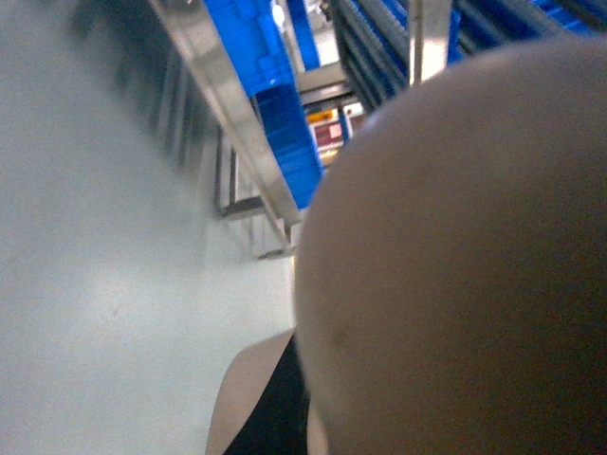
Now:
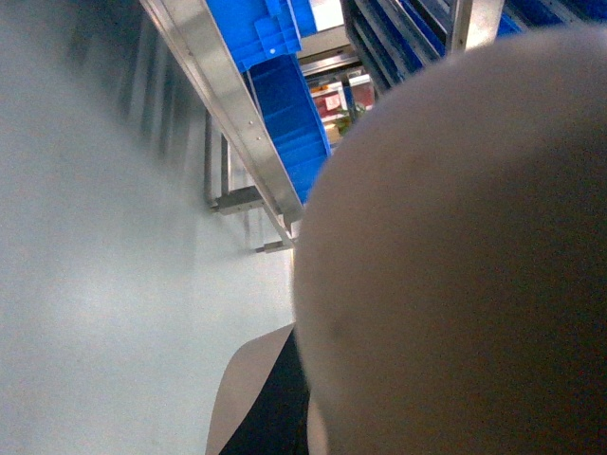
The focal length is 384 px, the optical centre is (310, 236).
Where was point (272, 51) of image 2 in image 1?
[273, 81]
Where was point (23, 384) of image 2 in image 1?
[77, 324]
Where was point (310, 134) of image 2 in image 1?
[304, 147]
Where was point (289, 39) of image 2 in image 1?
[286, 72]
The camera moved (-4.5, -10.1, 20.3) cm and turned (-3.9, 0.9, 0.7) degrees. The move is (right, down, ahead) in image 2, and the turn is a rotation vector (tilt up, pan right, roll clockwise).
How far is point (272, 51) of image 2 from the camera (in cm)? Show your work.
In image 1: (273, 81)
Lens distortion: small
Without the rotation = (273, 81) rotated by (3.9, -0.9, -0.7) degrees = (264, 50)
Parallax in x = 264 - 272 = -8 px, too small to triangulate
Estimated depth ≈ 82.5 cm
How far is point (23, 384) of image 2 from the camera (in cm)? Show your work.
In image 1: (77, 324)
Lens distortion: small
Without the rotation = (77, 324) rotated by (3.9, -0.9, -0.7) degrees = (73, 300)
Parallax in y = 300 - 384 = -84 px
Pixels from centre = 300 - 236 = 64 px
Depth = (focal length * move down - pixels from centre * move ahead) / parallax = (384 * (-10.1) - 64 * 20.3) / (-84) = (-3878.4 - 1299.2) / (-84) = -5177.6 / (-84) = 61.6 cm
